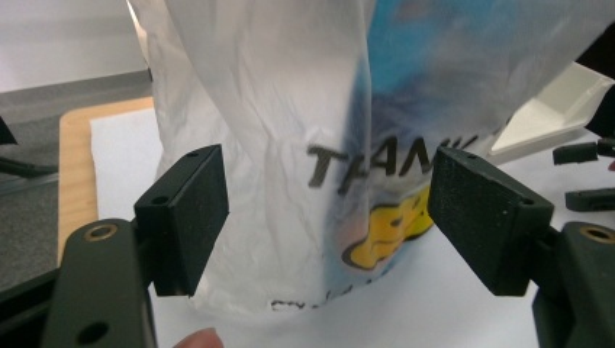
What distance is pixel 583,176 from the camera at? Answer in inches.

17.6

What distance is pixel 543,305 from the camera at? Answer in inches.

2.7

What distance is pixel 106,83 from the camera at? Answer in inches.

61.3

